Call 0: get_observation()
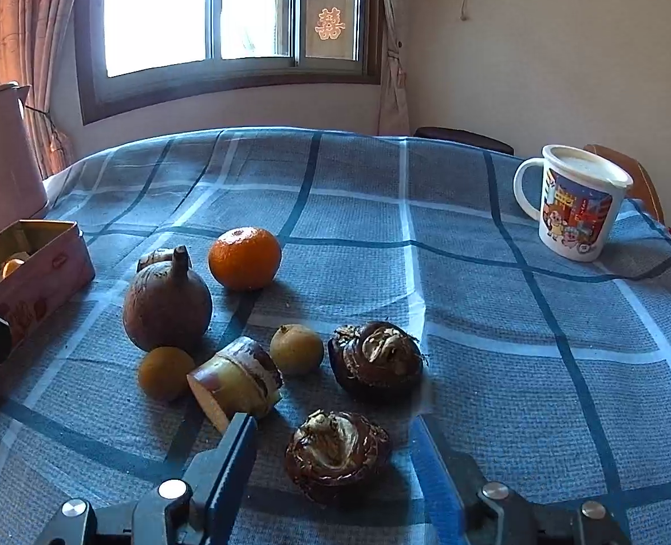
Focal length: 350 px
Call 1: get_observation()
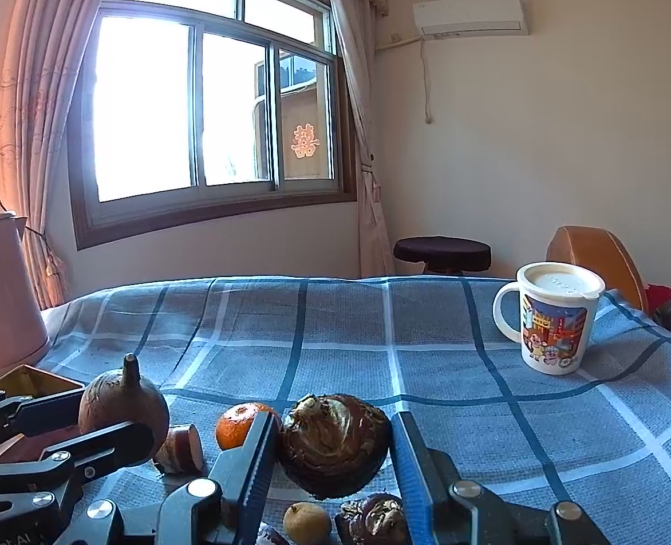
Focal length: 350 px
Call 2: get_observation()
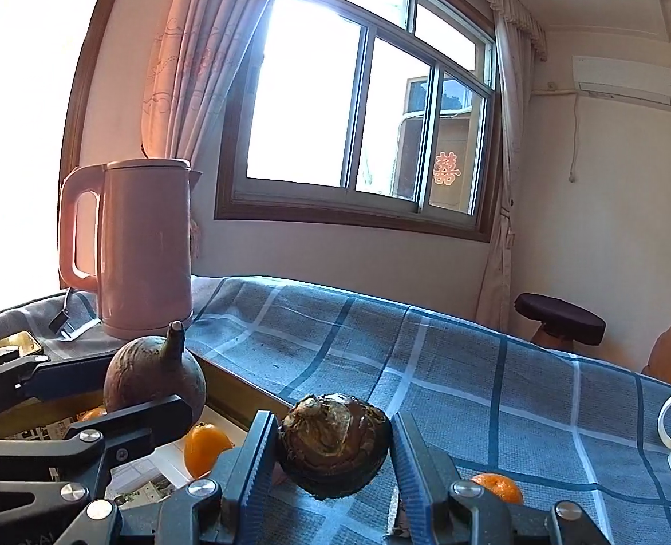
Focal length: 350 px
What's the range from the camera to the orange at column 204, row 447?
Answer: roughly 191 millimetres
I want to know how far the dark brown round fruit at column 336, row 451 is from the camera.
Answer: roughly 100 millimetres
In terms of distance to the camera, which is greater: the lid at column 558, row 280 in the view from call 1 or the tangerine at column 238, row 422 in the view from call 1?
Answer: the lid
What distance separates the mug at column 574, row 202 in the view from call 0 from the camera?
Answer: roughly 267 millimetres
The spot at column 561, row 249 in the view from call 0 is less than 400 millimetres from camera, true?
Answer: yes
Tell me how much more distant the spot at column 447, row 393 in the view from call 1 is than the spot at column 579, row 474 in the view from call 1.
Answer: roughly 121 millimetres
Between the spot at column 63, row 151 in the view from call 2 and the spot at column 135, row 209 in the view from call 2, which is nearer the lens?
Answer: the spot at column 135, row 209 in the view from call 2
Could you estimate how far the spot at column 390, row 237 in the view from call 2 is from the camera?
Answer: roughly 1713 millimetres
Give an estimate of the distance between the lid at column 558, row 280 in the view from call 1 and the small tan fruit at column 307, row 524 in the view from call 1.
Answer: roughly 336 millimetres
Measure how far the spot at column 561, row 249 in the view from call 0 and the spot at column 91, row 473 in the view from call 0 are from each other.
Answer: roughly 404 millimetres
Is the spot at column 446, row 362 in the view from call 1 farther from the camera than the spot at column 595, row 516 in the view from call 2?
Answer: yes
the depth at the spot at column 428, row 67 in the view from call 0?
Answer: roughly 2154 millimetres
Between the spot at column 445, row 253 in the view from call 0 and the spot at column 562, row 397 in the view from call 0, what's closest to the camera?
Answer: the spot at column 562, row 397 in the view from call 0
